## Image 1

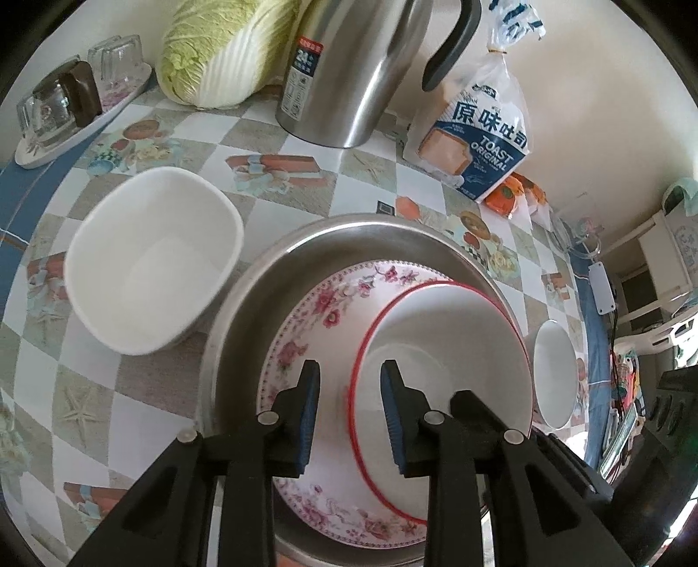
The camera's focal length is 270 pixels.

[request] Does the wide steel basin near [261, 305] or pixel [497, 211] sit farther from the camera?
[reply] Pixel [497, 211]
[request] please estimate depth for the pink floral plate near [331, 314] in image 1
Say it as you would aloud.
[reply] Sixteen centimetres
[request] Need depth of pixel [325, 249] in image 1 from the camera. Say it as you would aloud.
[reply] Fifteen centimetres
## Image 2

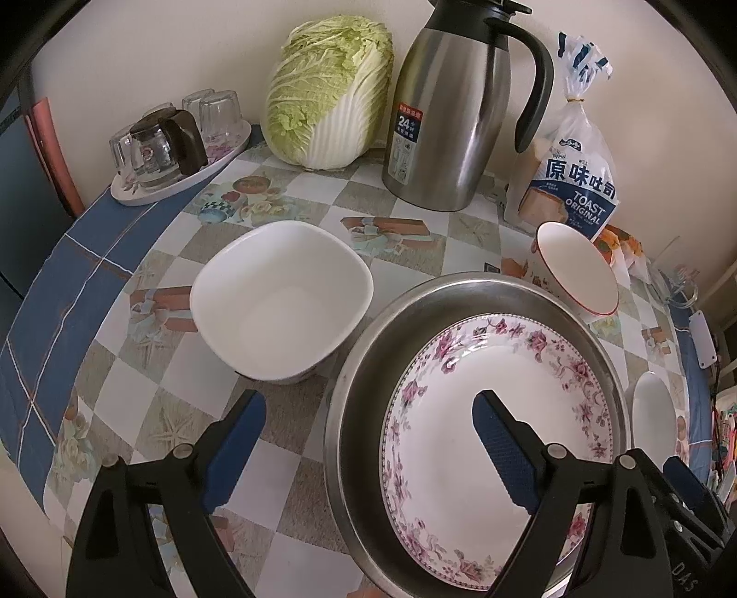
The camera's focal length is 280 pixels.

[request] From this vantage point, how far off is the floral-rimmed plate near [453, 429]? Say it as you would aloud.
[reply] Sixteen centimetres
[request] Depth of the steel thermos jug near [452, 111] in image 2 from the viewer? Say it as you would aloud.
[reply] Twenty-two centimetres
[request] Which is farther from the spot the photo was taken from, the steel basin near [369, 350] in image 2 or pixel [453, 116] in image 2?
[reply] Pixel [453, 116] in image 2
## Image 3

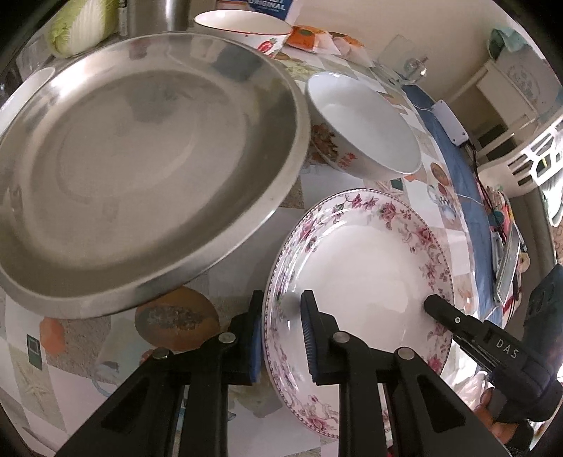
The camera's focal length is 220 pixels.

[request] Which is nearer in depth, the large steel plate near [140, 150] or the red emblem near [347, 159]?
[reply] The large steel plate
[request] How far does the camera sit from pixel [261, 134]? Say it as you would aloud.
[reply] Twelve centimetres
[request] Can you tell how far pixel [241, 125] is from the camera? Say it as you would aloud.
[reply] Fourteen centimetres
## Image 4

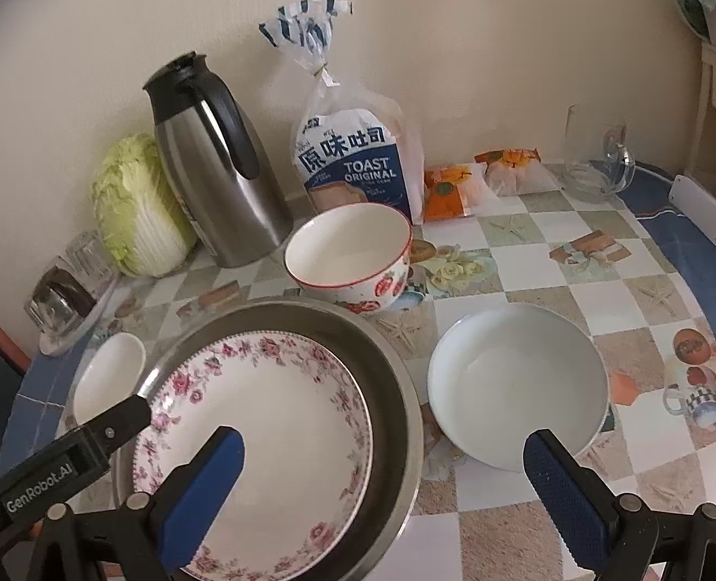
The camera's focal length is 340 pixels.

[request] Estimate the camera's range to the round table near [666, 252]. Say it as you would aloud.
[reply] Twenty-seven centimetres
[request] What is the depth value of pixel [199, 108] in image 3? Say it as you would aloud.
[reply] Thirteen centimetres
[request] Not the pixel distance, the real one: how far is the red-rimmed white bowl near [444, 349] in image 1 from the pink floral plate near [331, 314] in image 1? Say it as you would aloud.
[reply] Seven centimetres
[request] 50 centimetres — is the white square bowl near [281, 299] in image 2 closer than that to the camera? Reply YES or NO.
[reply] YES
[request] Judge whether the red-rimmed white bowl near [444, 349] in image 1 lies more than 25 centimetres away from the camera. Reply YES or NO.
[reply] NO
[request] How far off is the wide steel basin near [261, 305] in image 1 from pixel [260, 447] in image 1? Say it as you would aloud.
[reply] Eight centimetres
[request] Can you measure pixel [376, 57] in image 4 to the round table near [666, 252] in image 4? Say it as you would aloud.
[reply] Forty-four centimetres
